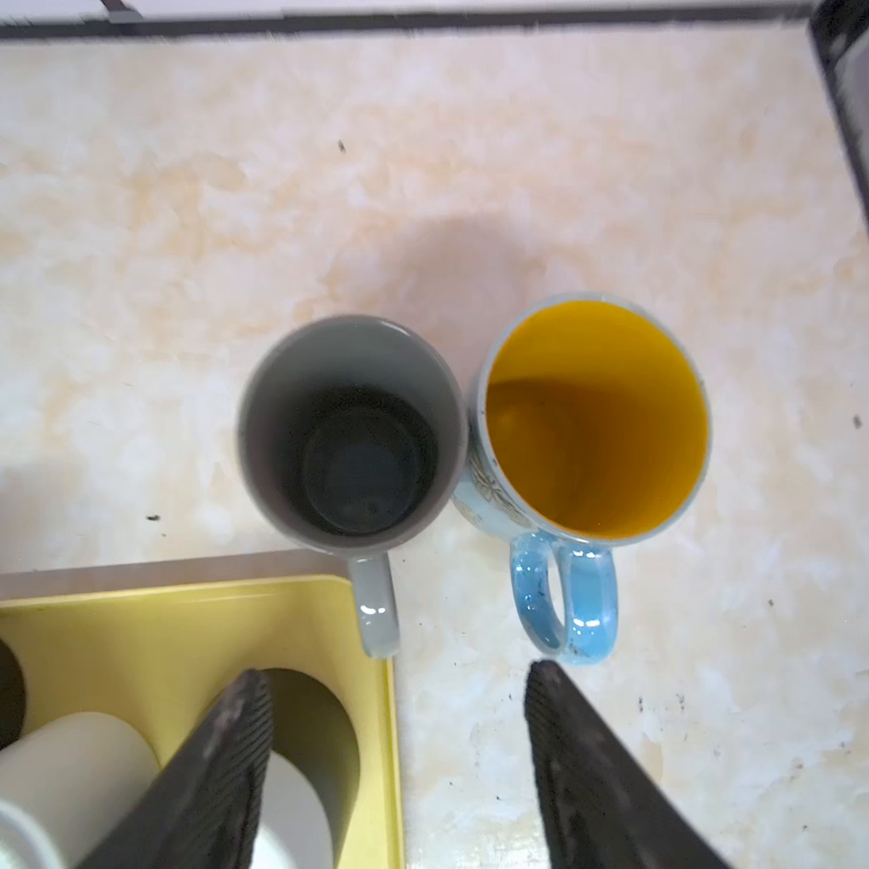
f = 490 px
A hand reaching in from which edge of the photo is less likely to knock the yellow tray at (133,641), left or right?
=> Right
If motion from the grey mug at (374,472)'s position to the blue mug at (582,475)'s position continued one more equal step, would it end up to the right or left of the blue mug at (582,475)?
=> Right
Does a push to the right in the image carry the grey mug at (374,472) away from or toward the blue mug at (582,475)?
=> Toward
